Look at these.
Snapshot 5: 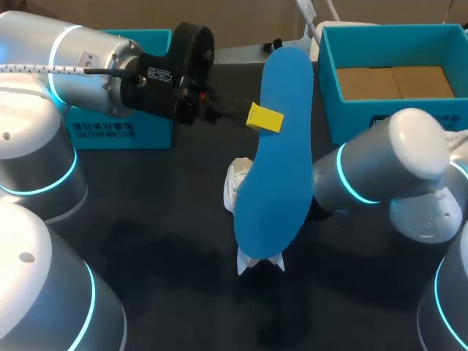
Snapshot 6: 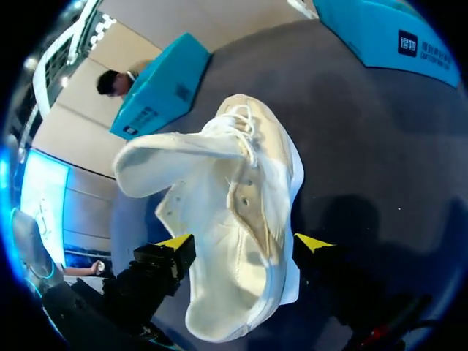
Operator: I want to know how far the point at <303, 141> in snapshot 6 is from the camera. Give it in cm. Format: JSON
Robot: {"answer_cm": 19.0}
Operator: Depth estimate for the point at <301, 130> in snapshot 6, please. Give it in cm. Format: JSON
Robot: {"answer_cm": 19.4}
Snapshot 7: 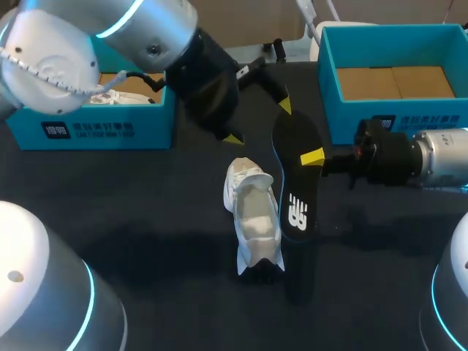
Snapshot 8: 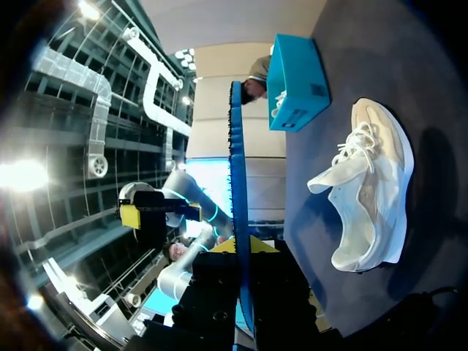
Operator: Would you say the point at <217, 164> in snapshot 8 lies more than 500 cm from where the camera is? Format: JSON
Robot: {"answer": false}
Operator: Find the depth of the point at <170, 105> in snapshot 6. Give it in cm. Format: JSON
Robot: {"answer_cm": 31.7}
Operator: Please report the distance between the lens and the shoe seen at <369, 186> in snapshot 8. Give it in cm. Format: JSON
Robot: {"answer_cm": 14.2}
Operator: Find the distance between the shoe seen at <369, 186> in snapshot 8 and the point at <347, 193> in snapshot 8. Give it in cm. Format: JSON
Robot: {"answer_cm": 6.7}
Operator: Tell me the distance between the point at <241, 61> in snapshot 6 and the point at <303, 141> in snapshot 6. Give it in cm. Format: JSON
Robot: {"answer_cm": 29.4}
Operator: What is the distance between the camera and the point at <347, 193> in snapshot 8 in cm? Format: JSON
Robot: {"answer_cm": 20.6}
